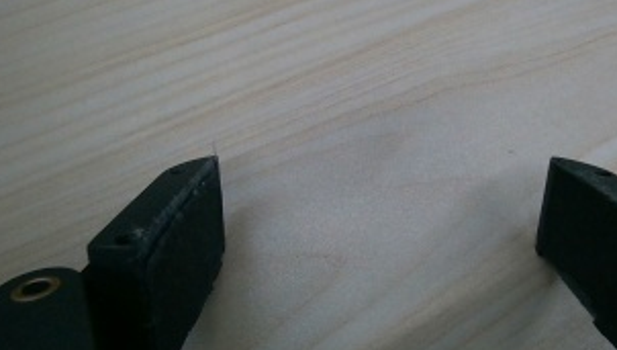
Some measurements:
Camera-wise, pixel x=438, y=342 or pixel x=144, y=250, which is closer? Pixel x=144, y=250 is closer to the camera.
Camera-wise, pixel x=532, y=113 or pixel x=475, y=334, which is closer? Pixel x=475, y=334 is closer to the camera.
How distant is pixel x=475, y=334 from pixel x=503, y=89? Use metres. About 0.068 meters, straight-line.
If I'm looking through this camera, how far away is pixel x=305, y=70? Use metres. Looks like 0.130 meters.
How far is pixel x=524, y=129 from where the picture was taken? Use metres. The camera is 0.116 meters from pixel x=524, y=129.
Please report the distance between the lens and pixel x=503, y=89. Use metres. 0.122 meters, roughly.
